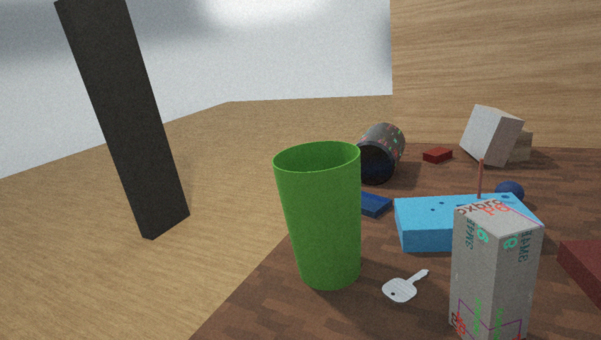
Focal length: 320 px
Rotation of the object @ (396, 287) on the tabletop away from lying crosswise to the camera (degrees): 33 deg
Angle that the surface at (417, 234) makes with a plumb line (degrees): 0 deg
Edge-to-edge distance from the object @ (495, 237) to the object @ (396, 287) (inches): 1.4 inches
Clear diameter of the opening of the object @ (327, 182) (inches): 3.1 inches
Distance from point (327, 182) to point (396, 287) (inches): 5.0 inches
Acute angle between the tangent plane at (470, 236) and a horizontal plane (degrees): 90 deg
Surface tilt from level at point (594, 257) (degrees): 0 deg
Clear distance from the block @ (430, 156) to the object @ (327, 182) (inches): 10.8 inches
